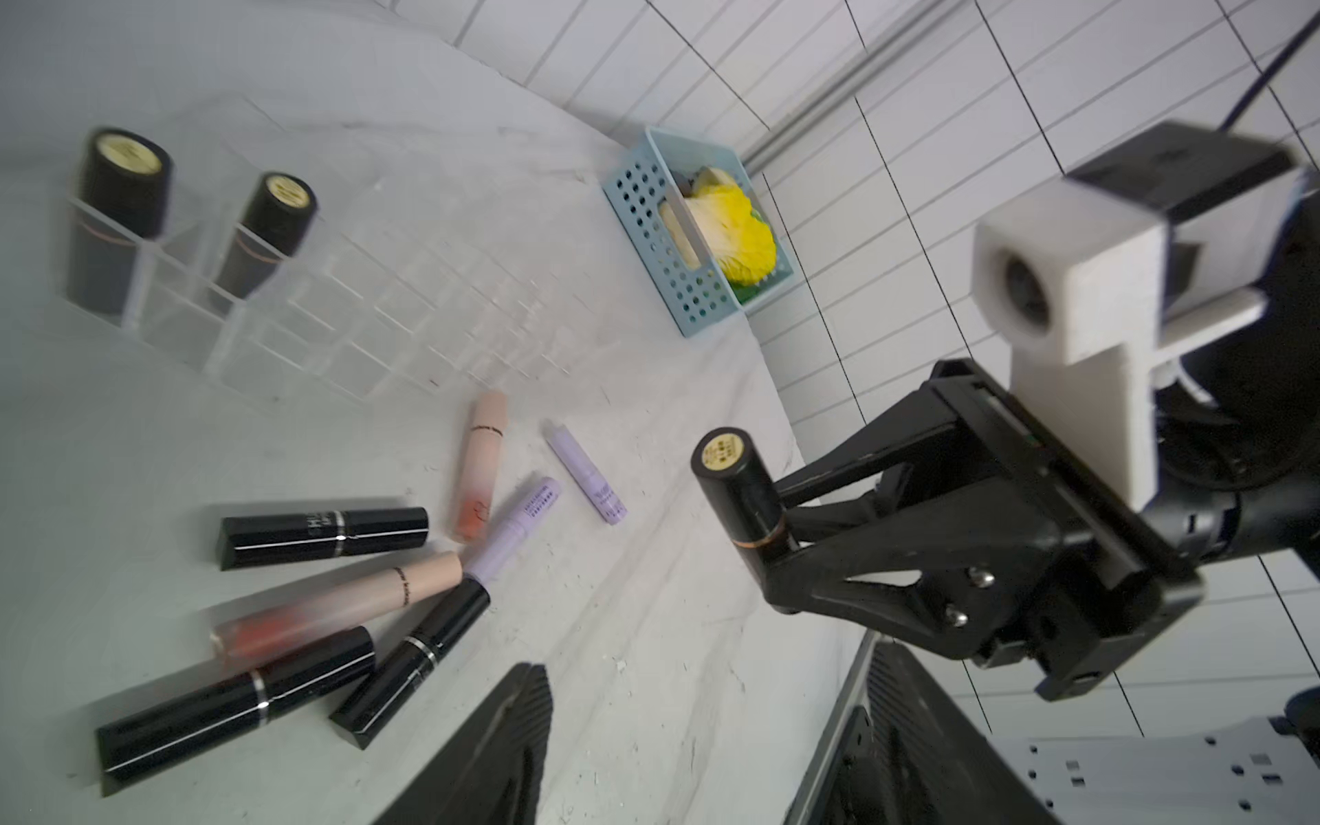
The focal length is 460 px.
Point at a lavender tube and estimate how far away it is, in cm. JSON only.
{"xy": [561, 439], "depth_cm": 34.1}
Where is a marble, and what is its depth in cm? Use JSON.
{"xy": [694, 683], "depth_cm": 37.7}
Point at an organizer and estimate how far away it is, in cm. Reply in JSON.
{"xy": [698, 296], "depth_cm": 51.6}
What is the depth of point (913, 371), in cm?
69.2
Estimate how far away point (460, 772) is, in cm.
6.6
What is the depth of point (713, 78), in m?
0.600
